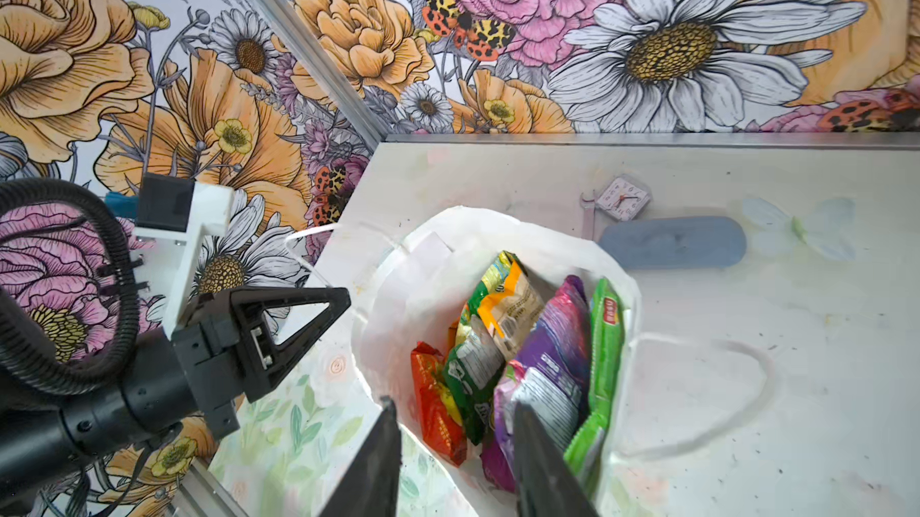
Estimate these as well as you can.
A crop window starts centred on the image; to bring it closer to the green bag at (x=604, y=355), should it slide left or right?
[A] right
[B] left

A

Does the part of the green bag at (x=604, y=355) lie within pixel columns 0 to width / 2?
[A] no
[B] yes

A

